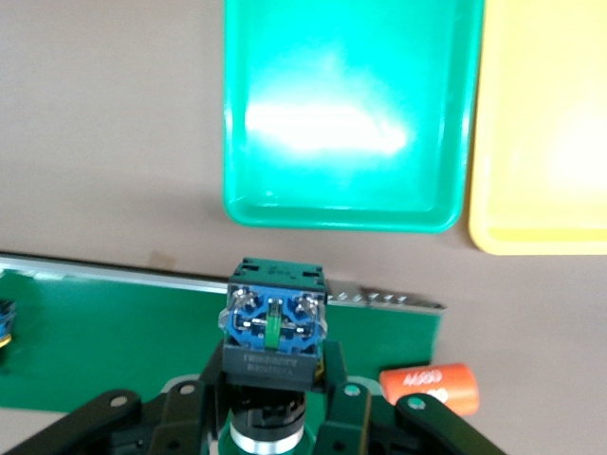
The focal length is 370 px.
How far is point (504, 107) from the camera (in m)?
0.392
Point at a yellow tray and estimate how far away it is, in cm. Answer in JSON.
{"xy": [538, 203], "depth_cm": 41.2}
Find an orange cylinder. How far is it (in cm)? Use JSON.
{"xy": [450, 383], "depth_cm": 35.3}
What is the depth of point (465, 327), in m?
0.437
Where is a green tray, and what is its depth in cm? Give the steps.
Position in the image: (351, 94)
Endpoints: (225, 113), (472, 116)
Size in the image = √((472 − 225)² + (116 − 113)²) = 247 px
True size ≈ 25.0 cm
Depth = focal length × true size / size in the image = 370 × 25.0 / 247 = 37.4 cm
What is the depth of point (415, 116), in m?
0.393
